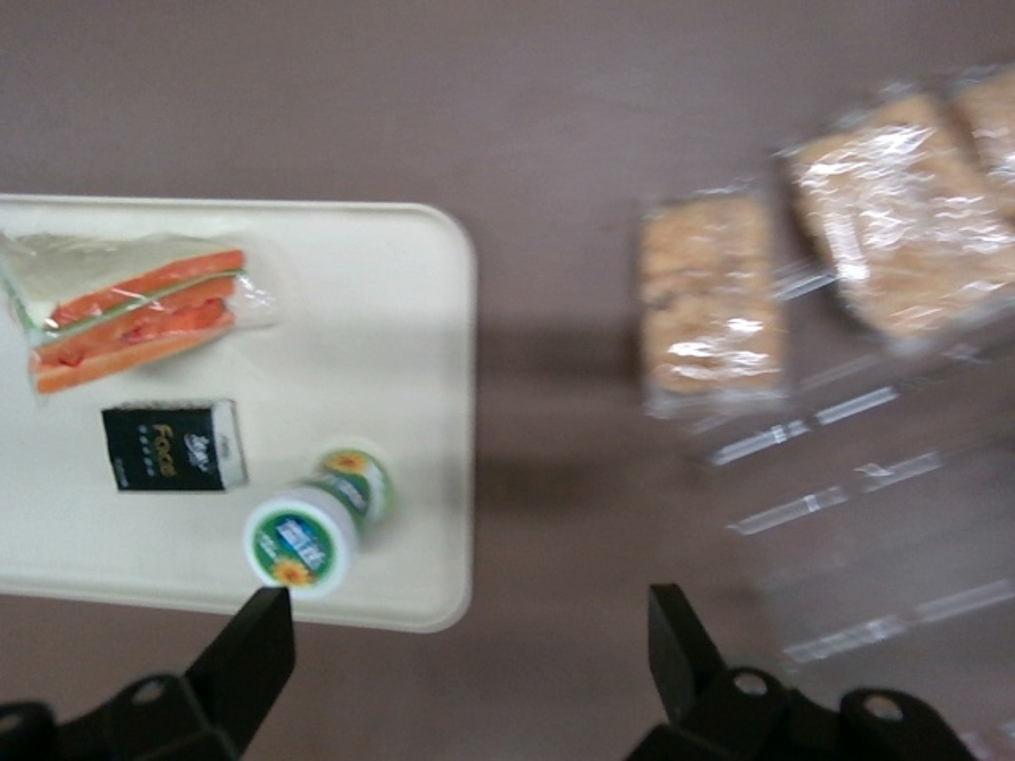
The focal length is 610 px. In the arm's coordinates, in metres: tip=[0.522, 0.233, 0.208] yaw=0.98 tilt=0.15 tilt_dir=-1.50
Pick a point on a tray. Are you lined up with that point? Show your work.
Tray: at (405, 351)
Where the gripper would land: (542, 392)
Gap right in the picture ≈ -0.082 m
Gap up in the picture ≈ 0.025 m
Picture right, in the arm's axes = (cos(yaw), sin(yaw)) = (cos(0.98), sin(0.98)) = (0.557, 0.830)
Picture up, in the arm's axes = (-sin(yaw), cos(yaw)) = (-0.830, 0.557)
Move = gap right × picture right + gap up × picture up = -0.082 × (0.557, 0.830) + 0.025 × (-0.830, 0.557) = (-0.066, -0.054) m
Target = tip + move = (0.522, 0.233) + (-0.066, -0.054) = (0.456, 0.179) m
Distance to move = √((-0.066)² + (-0.054)²) = 0.085 m
Lined up (within 0.02 m)? 0.085 ≥ 0.02, so no
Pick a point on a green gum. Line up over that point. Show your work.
Green gum: at (310, 531)
Where the gripper would land: (542, 392)
Gap right in the picture ≈ -0.112 m
Gap up in the picture ≈ -0.054 m
Picture right, in the arm's axes = (cos(yaw), sin(yaw)) = (cos(0.98), sin(0.98)) = (0.557, 0.830)
Picture up, in the arm's axes = (-sin(yaw), cos(yaw)) = (-0.830, 0.557)
Move = gap right × picture right + gap up × picture up = -0.112 × (0.557, 0.830) + (-0.054) × (-0.830, 0.557) = (-0.018, -0.123) m
Target = tip + move = (0.522, 0.233) + (-0.018, -0.123) = (0.504, 0.110) m
Distance to move = √((-0.018)² + (-0.123)²) = 0.124 m
Already lined up (within 0.02 m)? 0.124 ≥ 0.02, so no
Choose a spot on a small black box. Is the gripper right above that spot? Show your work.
Small black box: at (172, 446)
Where the gripper would land: (542, 392)
Gap right in the picture ≈ -0.218 m
Gap up in the picture ≈ -0.027 m
Picture right, in the arm's axes = (cos(yaw), sin(yaw)) = (cos(0.98), sin(0.98)) = (0.557, 0.830)
Picture up, in the arm's axes = (-sin(yaw), cos(yaw)) = (-0.830, 0.557)
Move = gap right × picture right + gap up × picture up = -0.218 × (0.557, 0.830) + (-0.027) × (-0.830, 0.557) = (-0.099, -0.196) m
Target = tip + move = (0.522, 0.233) + (-0.099, -0.196) = (0.423, 0.037) m
Distance to move = √((-0.099)² + (-0.196)²) = 0.220 m
Lined up (within 0.02 m)? 0.220 ≥ 0.02, so no
